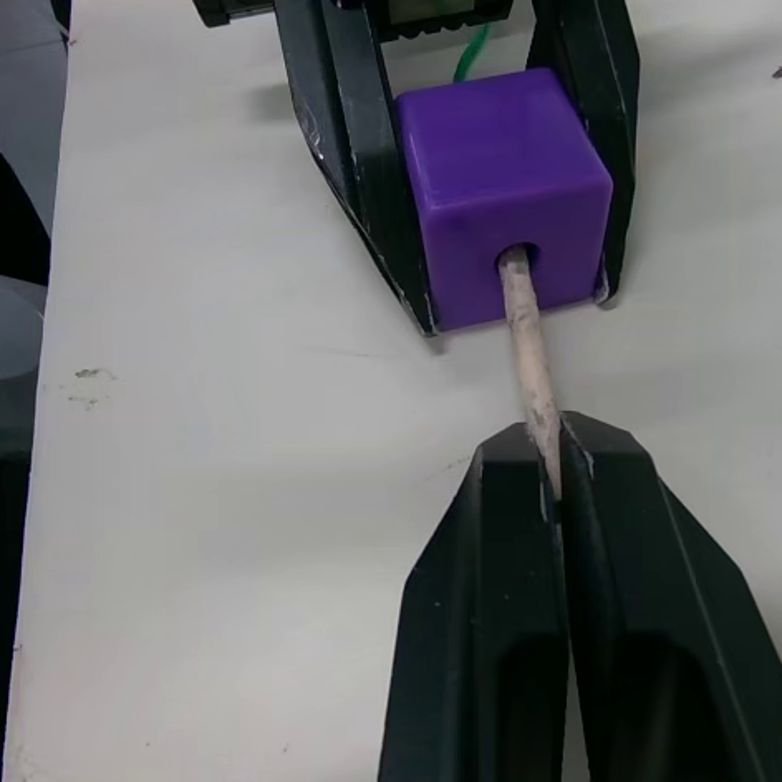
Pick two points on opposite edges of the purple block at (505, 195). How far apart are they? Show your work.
Physical span ≈ 2.9 cm
Opposite edges: (419, 212), (608, 176)
Span in pixels = √((608 − 419)² + (212 − 176)²) = 192 px
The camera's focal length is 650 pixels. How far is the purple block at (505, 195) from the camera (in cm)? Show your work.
Distance from the camera = focal length × physical span / span in pixels = 650 × 2.9 / 192 = 9.8 cm
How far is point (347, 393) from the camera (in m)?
0.109
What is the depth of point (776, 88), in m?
0.139
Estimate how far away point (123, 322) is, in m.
0.121
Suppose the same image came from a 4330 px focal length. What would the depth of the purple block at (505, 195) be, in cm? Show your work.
Distance from the camera = focal length × physical span / span in pixels = 4330 × 2.9 / 192 = 65.4 cm
